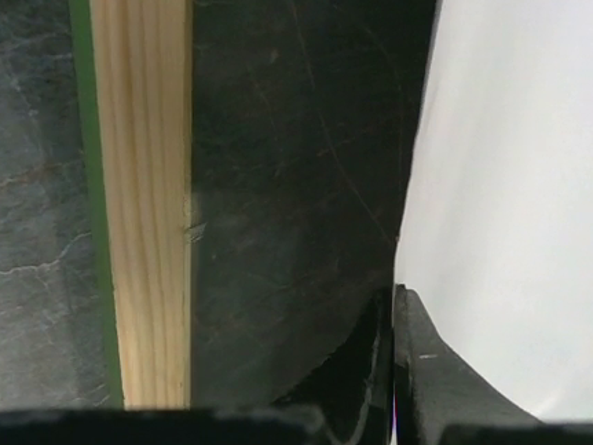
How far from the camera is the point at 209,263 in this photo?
16.7 centimetres

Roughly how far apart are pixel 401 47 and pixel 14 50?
0.086 m

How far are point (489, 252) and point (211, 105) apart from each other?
0.132 m

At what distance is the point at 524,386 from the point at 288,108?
23.8 cm

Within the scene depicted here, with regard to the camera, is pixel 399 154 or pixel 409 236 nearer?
pixel 399 154

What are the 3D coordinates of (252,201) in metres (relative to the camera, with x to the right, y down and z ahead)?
(-0.011, -0.005, 0.161)

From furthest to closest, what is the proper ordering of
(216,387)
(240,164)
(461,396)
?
(216,387), (240,164), (461,396)

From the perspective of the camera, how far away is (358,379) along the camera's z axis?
8.8 cm

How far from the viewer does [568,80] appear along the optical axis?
18.8 centimetres

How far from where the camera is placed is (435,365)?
91mm

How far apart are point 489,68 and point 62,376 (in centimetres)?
14.6

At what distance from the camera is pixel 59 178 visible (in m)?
0.137

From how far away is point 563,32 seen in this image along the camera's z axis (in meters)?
0.175

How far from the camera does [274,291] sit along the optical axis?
185 mm

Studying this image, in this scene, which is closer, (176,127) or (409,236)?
(176,127)

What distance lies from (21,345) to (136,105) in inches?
2.76

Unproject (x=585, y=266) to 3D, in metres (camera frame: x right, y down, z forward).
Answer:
(0.137, 0.021, 0.265)

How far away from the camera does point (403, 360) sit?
0.309ft

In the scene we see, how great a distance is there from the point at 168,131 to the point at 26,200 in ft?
0.107

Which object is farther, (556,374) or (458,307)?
(556,374)

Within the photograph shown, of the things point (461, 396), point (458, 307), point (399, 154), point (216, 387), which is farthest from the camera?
point (458, 307)

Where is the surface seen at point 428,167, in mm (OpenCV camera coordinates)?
(42, -17, 184)

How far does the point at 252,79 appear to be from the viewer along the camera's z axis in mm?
141
